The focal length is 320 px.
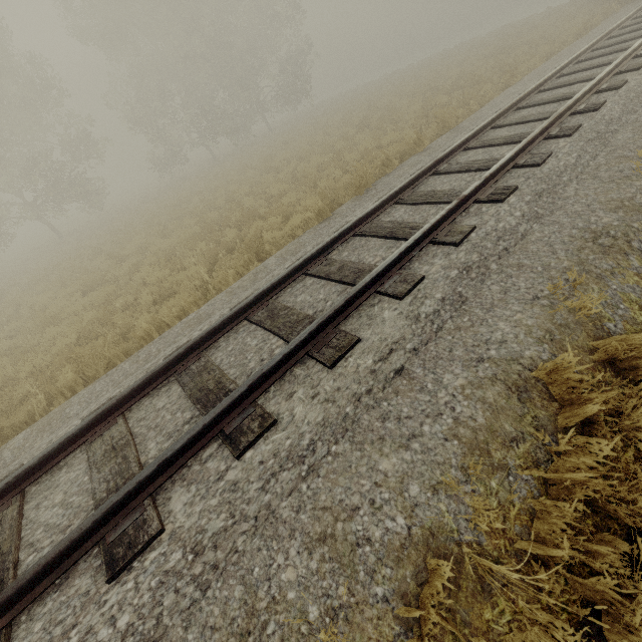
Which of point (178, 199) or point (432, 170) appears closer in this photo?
point (432, 170)

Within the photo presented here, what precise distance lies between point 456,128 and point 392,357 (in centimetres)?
902

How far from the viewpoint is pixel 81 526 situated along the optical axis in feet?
8.77

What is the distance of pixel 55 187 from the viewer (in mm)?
22266

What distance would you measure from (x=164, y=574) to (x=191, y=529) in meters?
0.31

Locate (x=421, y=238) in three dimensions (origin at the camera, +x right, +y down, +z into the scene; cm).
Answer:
(141, -116, 450)

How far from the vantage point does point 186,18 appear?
25.2 metres

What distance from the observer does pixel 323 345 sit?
3.60 metres

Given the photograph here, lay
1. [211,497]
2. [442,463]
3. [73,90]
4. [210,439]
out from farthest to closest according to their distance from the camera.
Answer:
[73,90]
[210,439]
[211,497]
[442,463]

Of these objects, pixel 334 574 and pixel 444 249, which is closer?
pixel 334 574

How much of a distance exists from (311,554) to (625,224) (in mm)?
4798

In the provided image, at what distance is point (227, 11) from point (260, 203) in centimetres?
2627

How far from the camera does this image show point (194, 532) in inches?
100

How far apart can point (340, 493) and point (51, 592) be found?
8.04 feet

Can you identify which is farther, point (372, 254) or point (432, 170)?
point (432, 170)

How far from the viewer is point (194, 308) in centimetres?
628

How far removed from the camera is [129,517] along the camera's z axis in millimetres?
2775

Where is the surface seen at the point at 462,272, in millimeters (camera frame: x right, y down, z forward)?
(1718, -589, 3885)

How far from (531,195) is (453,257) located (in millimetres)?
1774

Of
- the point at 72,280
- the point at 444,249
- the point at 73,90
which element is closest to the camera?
the point at 444,249

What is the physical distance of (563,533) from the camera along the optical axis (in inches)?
79.4

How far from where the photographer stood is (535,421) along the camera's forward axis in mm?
2541
